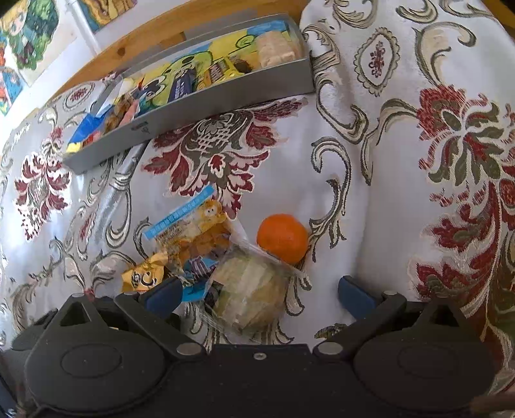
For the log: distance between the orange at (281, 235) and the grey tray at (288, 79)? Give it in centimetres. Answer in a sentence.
The direct distance between the orange at (281, 235) and the grey tray at (288, 79) works out to 14 cm.
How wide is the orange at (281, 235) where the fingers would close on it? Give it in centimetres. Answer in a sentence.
In reality, the orange at (281, 235) is 4 cm wide.
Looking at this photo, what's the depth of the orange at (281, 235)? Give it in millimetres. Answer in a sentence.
Looking through the camera, the orange at (281, 235) is about 156 mm away.
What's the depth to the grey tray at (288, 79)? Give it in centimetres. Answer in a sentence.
From the lens, the grey tray at (288, 79) is about 19 cm away.
